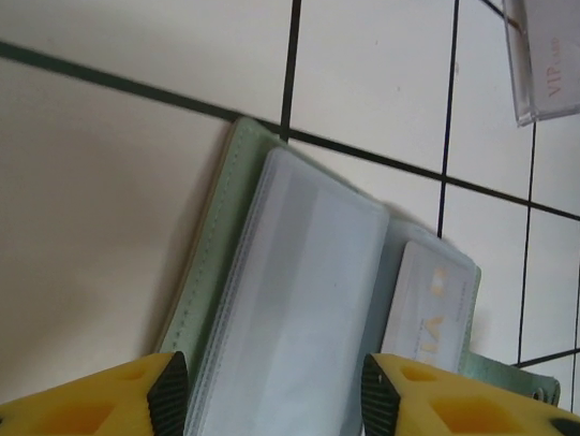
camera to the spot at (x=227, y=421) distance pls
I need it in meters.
0.12 m
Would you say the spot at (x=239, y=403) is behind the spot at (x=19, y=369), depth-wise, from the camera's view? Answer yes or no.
Yes
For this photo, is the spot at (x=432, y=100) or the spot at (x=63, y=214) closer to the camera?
The spot at (x=63, y=214)
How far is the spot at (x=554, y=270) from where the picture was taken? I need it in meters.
0.30 m
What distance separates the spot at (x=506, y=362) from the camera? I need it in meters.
0.26 m
